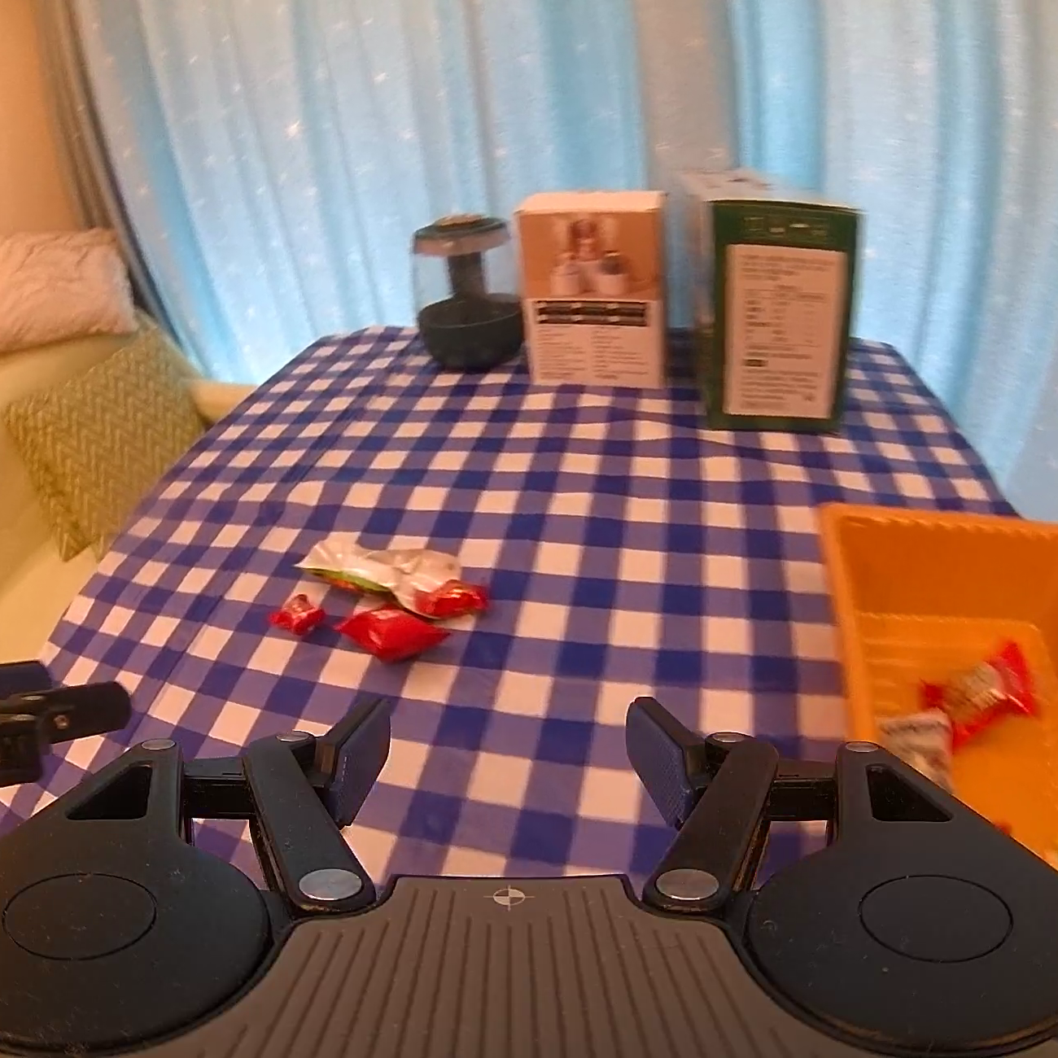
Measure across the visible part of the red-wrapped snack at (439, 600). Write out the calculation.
Real size ≈ 4.6 cm
Opposite edges: (413, 606), (487, 591)
Apparent size = √((487 − 413)² + (606 − 591)²) = 76 px
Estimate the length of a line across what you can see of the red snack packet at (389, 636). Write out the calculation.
Real size ≈ 3.2 cm
Opposite edges: (379, 657), (403, 608)
Apparent size = √((403 − 379)² + (657 − 608)²) = 55 px
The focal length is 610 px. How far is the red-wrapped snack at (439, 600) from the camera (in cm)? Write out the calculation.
Distance = focal length × real size ÷ apparent size = 610 × 4.6 ÷ 76 = 36.9 cm
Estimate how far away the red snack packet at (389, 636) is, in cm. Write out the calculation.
Distance = focal length × real size ÷ apparent size = 610 × 3.2 ÷ 55 = 35.5 cm
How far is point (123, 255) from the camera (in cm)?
114.6
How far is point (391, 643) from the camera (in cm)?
34.3
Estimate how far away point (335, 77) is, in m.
0.725
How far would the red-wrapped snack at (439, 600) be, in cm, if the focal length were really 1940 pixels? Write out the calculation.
Distance = focal length × real size ÷ apparent size = 1940 × 4.6 ÷ 76 = 117.4 cm
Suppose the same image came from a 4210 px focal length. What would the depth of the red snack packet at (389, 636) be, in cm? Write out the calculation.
Distance = focal length × real size ÷ apparent size = 4210 × 3.2 ÷ 55 = 244.9 cm
